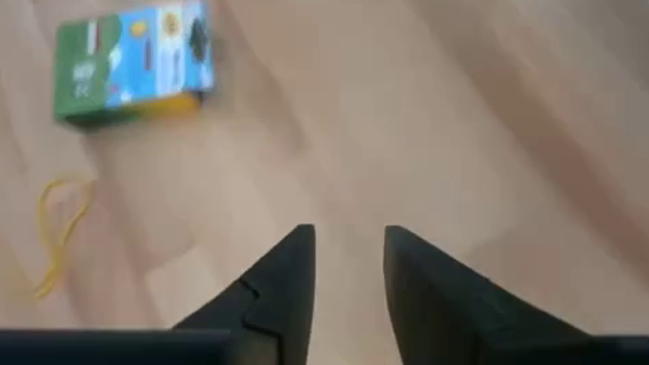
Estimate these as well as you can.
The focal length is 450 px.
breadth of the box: 77 millimeters
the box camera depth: 298 millimeters
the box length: 112 millimeters
